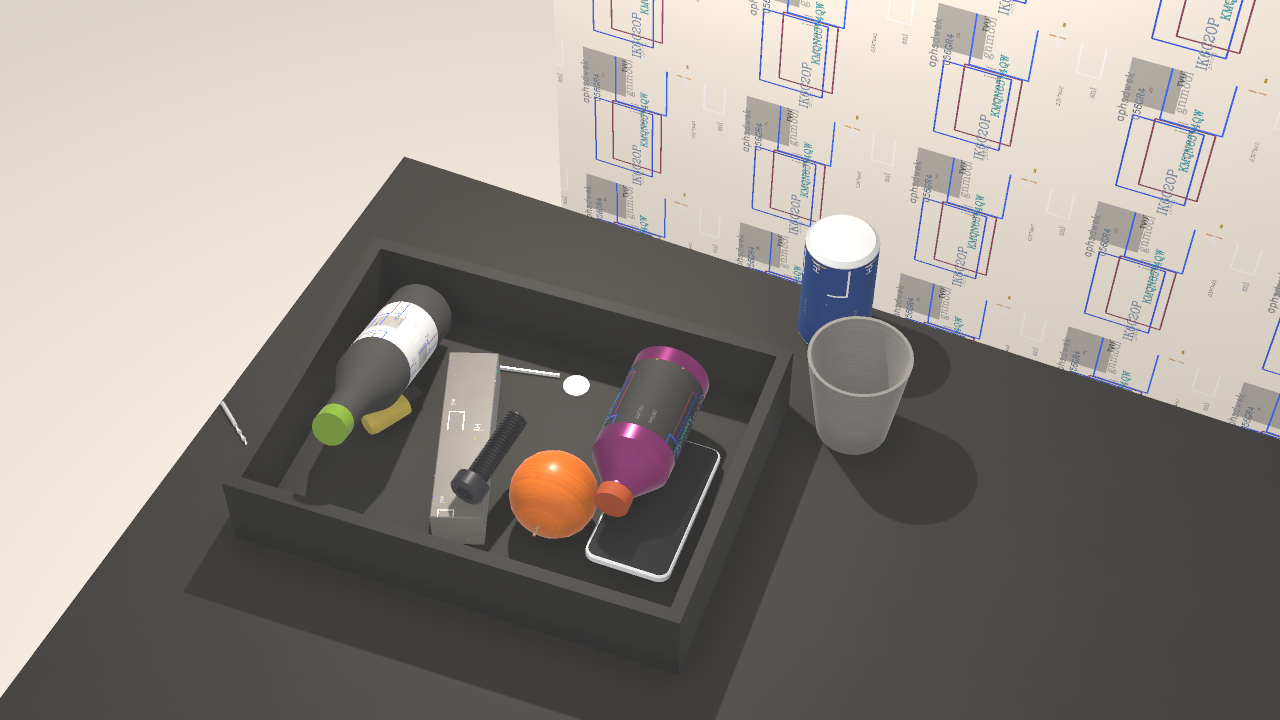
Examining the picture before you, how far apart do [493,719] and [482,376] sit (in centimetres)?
32.5

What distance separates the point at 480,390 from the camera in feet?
5.991

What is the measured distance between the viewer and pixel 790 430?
6.071 ft

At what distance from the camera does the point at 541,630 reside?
171.1 centimetres

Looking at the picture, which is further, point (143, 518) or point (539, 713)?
point (143, 518)

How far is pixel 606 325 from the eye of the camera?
1859mm

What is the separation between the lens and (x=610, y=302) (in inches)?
72.78

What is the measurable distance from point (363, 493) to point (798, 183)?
0.796 metres

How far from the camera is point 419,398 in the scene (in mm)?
1853

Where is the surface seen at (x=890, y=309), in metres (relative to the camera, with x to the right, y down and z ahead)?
(0.299, -0.060, 2.484)

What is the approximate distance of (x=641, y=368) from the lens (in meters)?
1.782

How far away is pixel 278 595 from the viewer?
173.6 centimetres

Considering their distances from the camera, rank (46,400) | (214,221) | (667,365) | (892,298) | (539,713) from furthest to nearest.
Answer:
(214,221) > (46,400) > (892,298) > (667,365) > (539,713)

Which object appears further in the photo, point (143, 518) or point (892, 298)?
point (892, 298)

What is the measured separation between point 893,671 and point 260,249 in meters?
1.422

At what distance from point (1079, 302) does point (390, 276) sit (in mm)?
841

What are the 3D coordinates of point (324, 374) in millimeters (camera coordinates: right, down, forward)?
(-279, 13, 1840)
